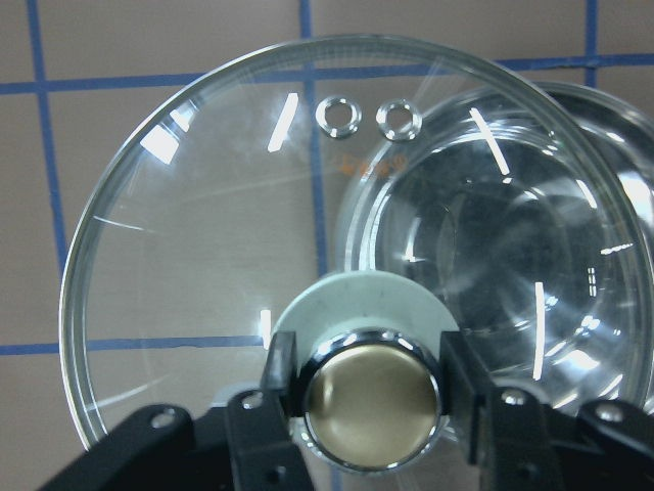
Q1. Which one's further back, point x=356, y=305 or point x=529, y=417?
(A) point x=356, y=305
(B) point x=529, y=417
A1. A

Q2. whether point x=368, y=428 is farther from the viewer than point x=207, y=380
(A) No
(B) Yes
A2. A

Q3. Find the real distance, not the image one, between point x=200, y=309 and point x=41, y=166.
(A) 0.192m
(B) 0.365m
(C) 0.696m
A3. A

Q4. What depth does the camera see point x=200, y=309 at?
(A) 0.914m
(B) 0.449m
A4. B

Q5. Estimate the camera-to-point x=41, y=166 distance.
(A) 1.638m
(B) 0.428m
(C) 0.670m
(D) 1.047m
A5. B

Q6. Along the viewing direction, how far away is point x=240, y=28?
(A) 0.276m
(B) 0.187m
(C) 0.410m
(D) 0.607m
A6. C

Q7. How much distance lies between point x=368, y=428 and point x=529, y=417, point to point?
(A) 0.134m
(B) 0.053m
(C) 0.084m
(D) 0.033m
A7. B

